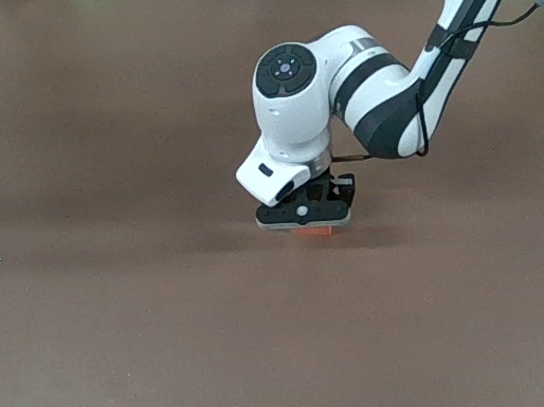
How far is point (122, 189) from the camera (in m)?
1.151
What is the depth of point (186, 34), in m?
1.255
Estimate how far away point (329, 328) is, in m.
1.061
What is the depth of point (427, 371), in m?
1.036
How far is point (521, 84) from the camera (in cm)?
119.8
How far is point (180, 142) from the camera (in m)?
1.178
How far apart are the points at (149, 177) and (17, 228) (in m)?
0.226
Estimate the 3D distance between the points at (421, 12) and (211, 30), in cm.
38.0
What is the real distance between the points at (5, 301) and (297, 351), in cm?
46.1
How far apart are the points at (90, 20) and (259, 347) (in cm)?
66.7
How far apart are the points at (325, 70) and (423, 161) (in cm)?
42.0
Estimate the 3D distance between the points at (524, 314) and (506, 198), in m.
0.190
